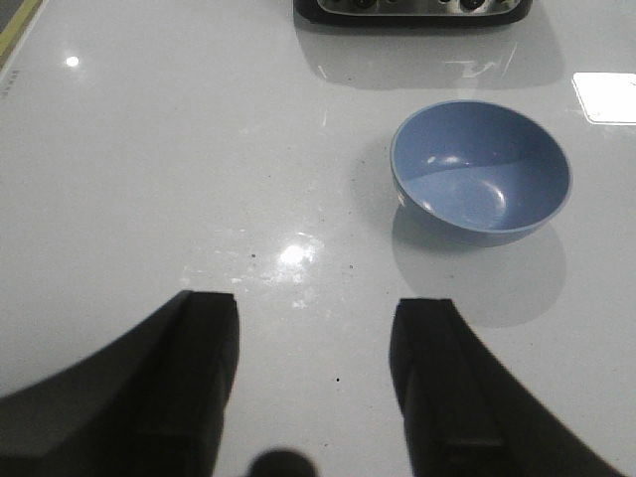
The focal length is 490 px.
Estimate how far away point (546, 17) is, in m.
0.578
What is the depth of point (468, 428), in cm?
7.6
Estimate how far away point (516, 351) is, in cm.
34.6
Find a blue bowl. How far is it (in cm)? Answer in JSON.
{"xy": [482, 176], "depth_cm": 43.2}
